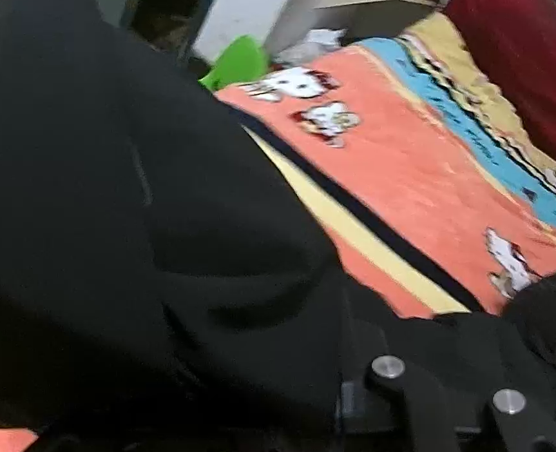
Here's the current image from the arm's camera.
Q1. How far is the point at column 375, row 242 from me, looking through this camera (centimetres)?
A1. The camera is 47.1 centimetres from the point at column 375, row 242.

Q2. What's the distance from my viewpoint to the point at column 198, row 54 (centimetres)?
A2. Roughly 127.9 centimetres.

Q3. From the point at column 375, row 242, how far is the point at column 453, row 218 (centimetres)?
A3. Looks like 22.1 centimetres.

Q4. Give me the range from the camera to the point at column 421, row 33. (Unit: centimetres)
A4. 126.8 centimetres from the camera.

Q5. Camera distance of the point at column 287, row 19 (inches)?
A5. The depth is 45.1 inches.

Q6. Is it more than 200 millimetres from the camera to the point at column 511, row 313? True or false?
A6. true

